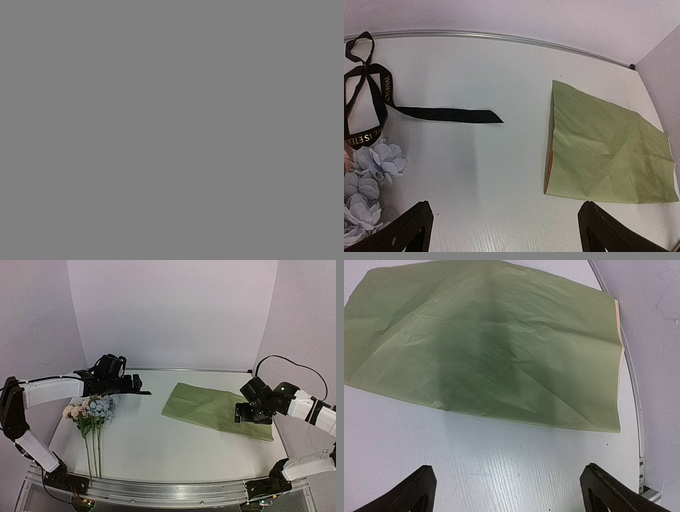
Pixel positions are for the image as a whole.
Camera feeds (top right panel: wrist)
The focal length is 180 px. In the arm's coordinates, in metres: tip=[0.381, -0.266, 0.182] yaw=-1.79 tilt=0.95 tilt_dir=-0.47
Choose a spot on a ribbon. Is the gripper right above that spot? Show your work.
Ribbon: at (444, 113)
Where the gripper would land: (468, 206)
Offset right in the picture ≈ -0.054 m
Offset up in the picture ≈ 0.152 m
Picture right, in the arm's axes = (cos(yaw), sin(yaw)) = (cos(-1.79), sin(-1.79)) = (-0.217, -0.976)
Picture up, in the arm's axes = (-sin(yaw), cos(yaw)) = (0.976, -0.217)
Move = offset right * picture right + offset up * picture up = -0.054 * (-0.217, -0.976) + 0.152 * (0.976, -0.217) = (0.160, 0.020) m
Goal = tip + move = (0.381, -0.266) + (0.160, 0.020) = (0.541, -0.246) m
Distance to move = sqrt(0.160^2 + 0.020^2) = 0.161 m
Lined up (within 0.02 m)? 0.161 >= 0.02, so no
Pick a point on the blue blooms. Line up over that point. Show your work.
Blue blooms: at (370, 173)
Where the gripper would land: (468, 206)
Offset right in the picture ≈ -0.149 m
Offset up in the picture ≈ 0.025 m
Picture right, in the arm's axes = (cos(yaw), sin(yaw)) = (cos(-1.79), sin(-1.79)) = (-0.217, -0.976)
Picture up, in the arm's axes = (-sin(yaw), cos(yaw)) = (0.976, -0.217)
Move = offset right * picture right + offset up * picture up = -0.149 * (-0.217, -0.976) + 0.025 * (0.976, -0.217) = (0.057, 0.140) m
Goal = tip + move = (0.381, -0.266) + (0.057, 0.140) = (0.438, -0.126) m
Distance to move = sqrt(0.057^2 + 0.140^2) = 0.151 m
Lined up before the move (within 0.02 m)? 0.151 >= 0.02, so no
